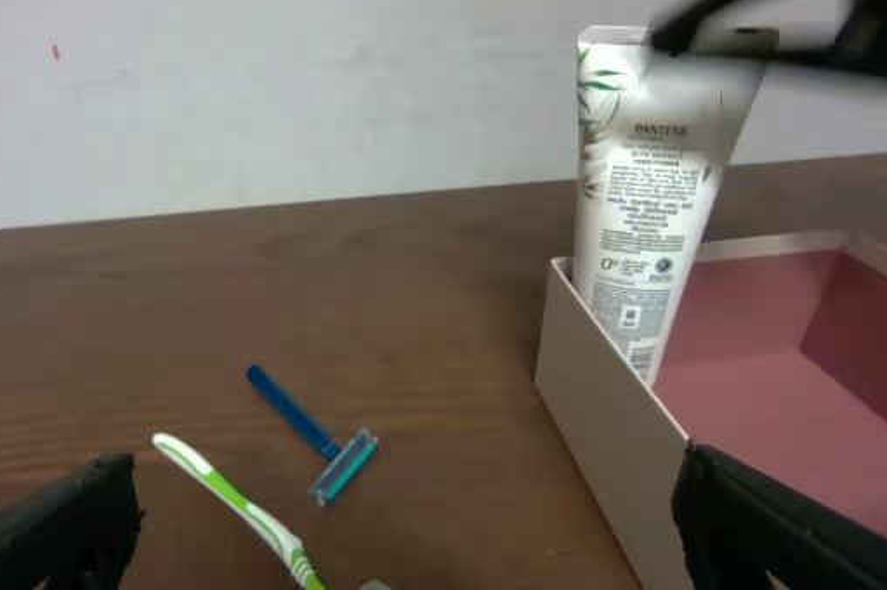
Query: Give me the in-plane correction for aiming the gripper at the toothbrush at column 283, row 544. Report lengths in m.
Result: 0.051 m left; 0.151 m down
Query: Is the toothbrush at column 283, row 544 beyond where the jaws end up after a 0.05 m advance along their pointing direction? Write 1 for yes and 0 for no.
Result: 1
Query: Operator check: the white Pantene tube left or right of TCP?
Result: right
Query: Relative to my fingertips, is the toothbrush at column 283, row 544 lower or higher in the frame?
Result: lower
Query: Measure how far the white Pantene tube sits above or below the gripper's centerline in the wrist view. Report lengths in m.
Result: 0.036 m up
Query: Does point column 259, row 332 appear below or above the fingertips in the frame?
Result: above
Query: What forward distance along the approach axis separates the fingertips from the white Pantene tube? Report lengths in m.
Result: 0.160 m
